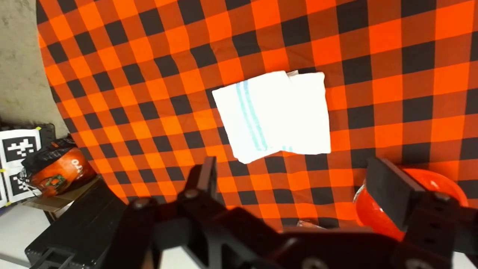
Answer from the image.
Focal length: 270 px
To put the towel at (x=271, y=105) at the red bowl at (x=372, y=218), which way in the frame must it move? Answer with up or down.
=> Down
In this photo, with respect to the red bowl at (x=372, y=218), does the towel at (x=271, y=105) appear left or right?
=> Left
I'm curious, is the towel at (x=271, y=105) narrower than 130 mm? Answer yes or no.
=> No
